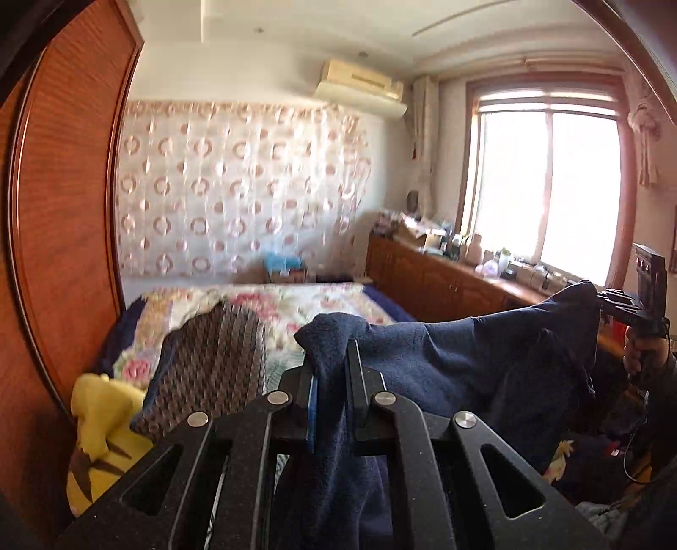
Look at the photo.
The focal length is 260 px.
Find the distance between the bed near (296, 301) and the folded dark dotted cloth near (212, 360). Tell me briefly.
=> It's about 105 cm.
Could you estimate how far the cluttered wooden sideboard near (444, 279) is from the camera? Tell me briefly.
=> 170 cm.
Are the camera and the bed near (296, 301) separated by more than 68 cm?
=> yes
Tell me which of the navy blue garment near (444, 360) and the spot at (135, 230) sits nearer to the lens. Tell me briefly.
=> It's the navy blue garment near (444, 360).
